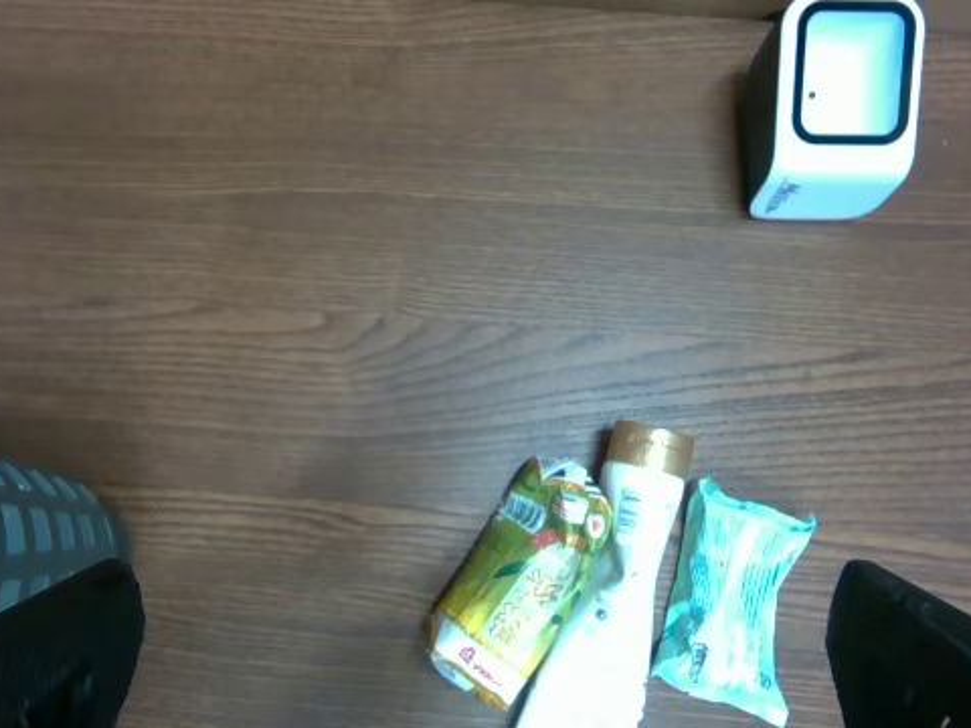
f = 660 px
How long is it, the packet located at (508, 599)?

134 millimetres

